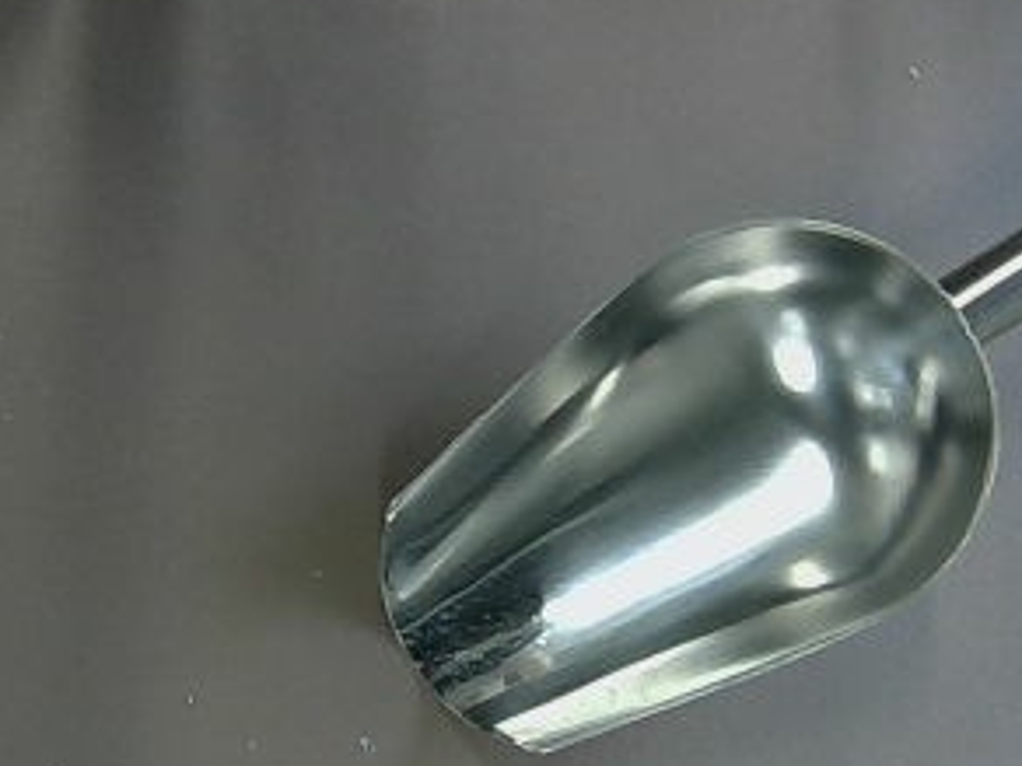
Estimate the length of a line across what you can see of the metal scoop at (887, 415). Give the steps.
Real size ~ 8.7 cm
Opposite edges: (738, 228), (974, 523)
Size in the image = sqrt((974 - 738)**2 + (523 - 228)**2) = 378 px
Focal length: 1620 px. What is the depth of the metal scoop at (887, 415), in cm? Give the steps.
Depth = focal length * real size / size in the image = 1620 * 8.7 / 378 = 37.3 cm
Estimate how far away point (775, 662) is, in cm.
38.0
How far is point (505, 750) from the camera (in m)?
0.399
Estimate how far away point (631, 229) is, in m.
0.416
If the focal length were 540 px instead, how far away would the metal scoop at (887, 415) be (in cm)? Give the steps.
Depth = focal length * real size / size in the image = 540 * 8.7 / 378 = 12.4 cm
